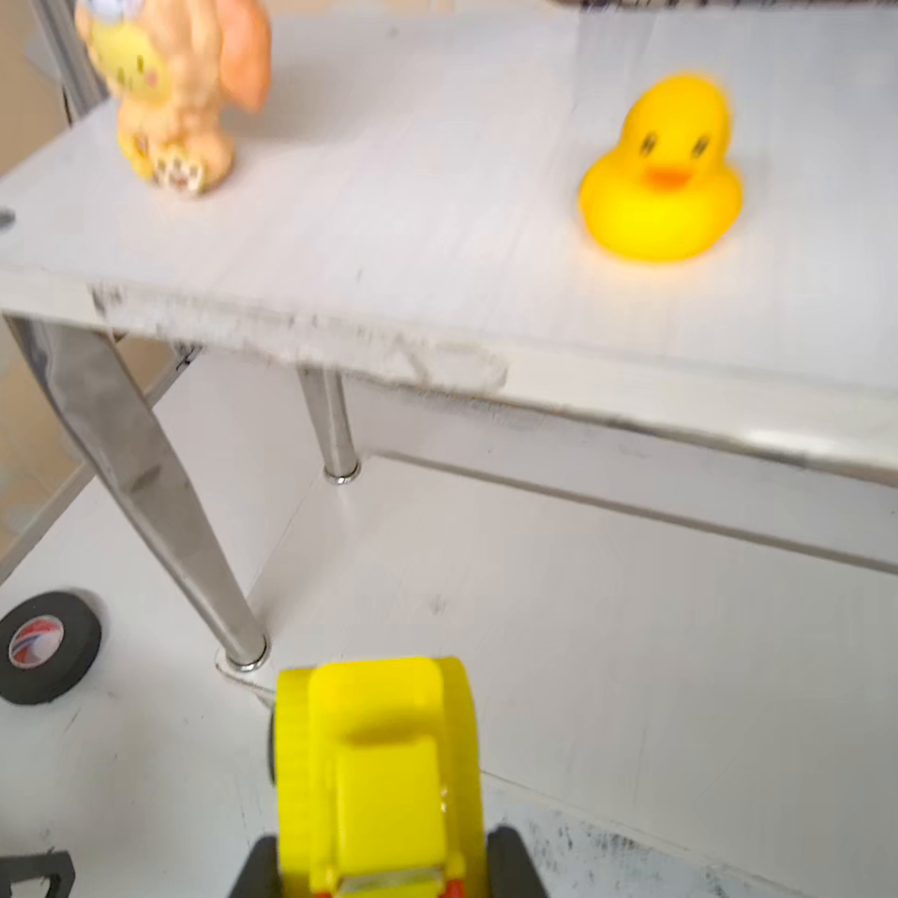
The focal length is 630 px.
Let's figure out how wide the yellow toy near 664,192 is. Use cm. Tell me briefly. -> 3.1 centimeters, roughly.
Which sits closer to the camera, the chrome leg near 101,407 or the yellow toy near 664,192, in this frame? Answer in a sentence. -> I'd say the yellow toy.
